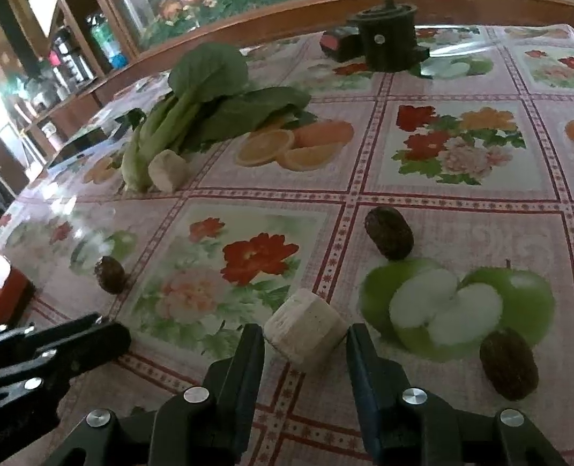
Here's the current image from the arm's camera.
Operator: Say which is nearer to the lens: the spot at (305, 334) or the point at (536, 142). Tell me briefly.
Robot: That would be the spot at (305, 334).
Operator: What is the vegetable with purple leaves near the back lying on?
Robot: A tablecloth, but its leaves are green.
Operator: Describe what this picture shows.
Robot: A black gripper is at a pale, faceted chunk on a table covered with a patterned cloth, with dark wrinkled items and a leafy vegetable around it.
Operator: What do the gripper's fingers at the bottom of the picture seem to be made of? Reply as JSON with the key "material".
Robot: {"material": "plastic"}
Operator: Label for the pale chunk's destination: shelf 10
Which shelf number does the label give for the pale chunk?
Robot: The label says shelf 10.
